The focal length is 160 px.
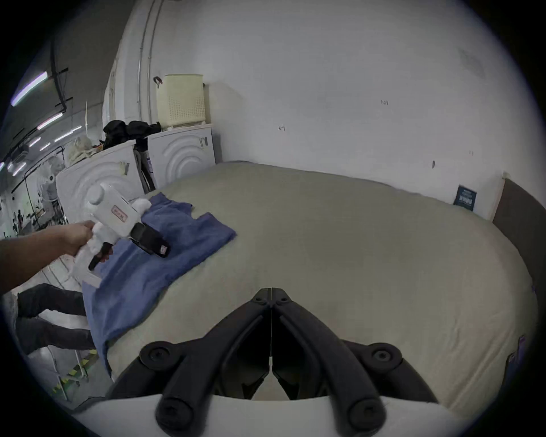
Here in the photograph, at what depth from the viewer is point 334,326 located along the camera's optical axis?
18.7 centimetres

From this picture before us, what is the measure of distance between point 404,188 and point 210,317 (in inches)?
41.68

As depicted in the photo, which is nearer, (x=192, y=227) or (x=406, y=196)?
(x=192, y=227)

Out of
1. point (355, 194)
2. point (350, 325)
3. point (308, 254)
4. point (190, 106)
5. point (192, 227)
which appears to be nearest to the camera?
point (350, 325)

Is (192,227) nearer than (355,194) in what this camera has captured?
Yes

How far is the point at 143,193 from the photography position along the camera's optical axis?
31.97 inches

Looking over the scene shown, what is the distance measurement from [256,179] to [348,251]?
1.911 feet

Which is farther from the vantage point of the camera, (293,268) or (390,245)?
(390,245)

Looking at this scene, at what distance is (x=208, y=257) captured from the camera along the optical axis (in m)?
0.32

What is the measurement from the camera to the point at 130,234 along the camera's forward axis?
0.812 feet

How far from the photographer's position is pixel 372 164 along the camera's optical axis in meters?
0.78

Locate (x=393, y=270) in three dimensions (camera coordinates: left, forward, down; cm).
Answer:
(-24.4, 25.9, 10.3)

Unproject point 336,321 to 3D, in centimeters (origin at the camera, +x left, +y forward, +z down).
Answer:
(-9.2, 19.3, 14.9)

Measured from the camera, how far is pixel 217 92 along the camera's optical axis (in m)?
1.07

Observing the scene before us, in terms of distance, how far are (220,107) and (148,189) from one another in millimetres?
893

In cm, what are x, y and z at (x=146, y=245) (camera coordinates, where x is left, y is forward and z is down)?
(26.2, 26.7, 5.6)

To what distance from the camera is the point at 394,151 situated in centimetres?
68.1

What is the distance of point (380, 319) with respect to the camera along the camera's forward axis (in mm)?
182

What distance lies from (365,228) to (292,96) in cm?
92.4

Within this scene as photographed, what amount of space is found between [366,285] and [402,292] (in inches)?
2.95

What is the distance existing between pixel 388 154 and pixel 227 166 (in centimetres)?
104.3

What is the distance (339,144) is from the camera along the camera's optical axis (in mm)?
839

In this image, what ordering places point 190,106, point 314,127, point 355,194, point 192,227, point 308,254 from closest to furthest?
point 308,254 < point 192,227 < point 355,194 < point 314,127 < point 190,106
